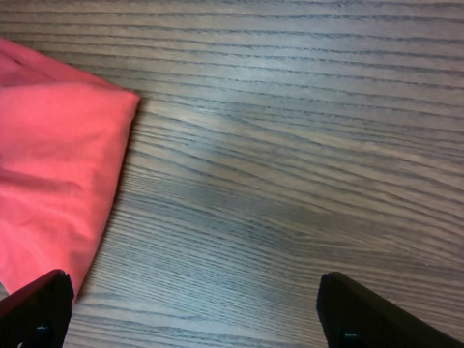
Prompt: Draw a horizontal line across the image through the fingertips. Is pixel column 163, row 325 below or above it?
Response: Below.

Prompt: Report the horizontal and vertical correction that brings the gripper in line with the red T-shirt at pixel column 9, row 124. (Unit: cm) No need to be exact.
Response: Left 14 cm / up 1 cm.

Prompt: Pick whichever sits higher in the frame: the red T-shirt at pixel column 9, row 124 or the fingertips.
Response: The red T-shirt at pixel column 9, row 124.

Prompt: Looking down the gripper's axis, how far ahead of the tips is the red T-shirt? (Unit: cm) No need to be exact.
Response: 16 cm.

